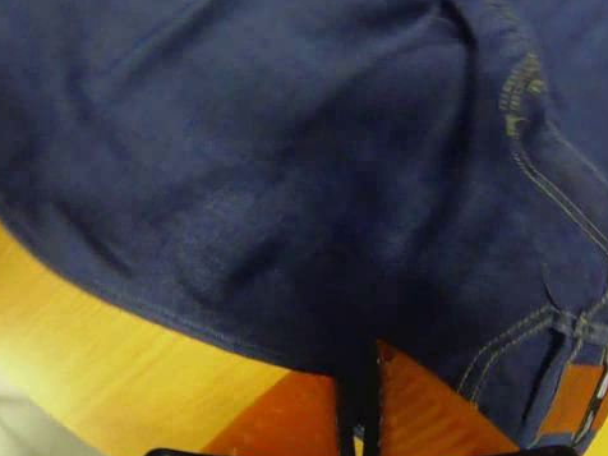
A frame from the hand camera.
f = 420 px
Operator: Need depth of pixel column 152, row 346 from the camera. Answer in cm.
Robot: about 13.6 cm
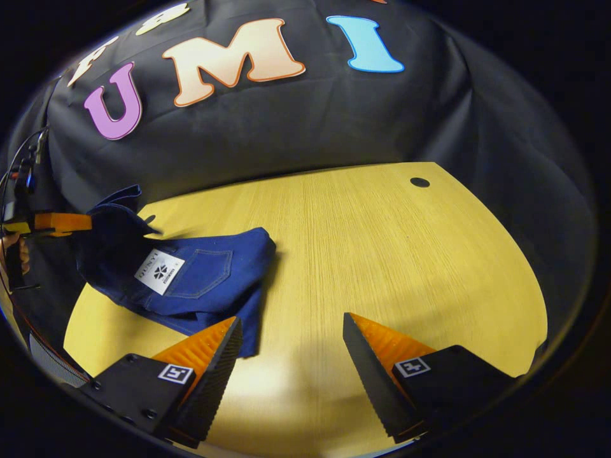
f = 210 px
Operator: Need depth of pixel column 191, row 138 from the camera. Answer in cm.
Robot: about 47.0 cm
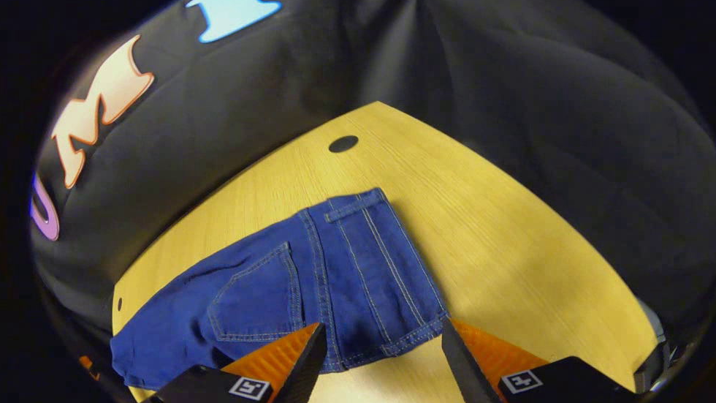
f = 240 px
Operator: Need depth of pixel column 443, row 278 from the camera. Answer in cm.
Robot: about 18.2 cm
